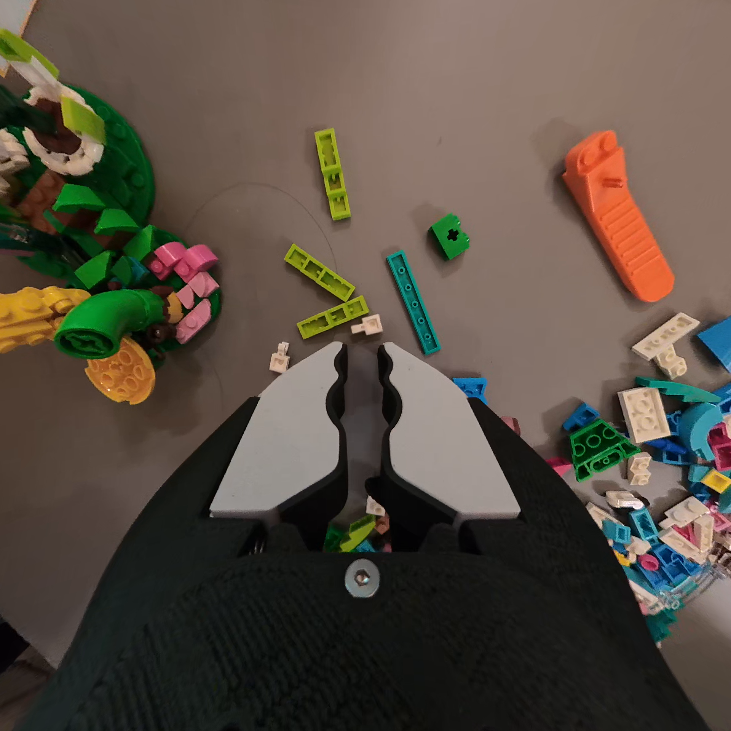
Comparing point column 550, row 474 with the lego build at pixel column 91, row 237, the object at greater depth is the lego build at pixel column 91, row 237.
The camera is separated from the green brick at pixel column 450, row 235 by 131 millimeters.
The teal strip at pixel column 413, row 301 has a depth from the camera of 139 millimeters.
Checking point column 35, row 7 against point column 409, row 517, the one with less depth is point column 409, row 517.
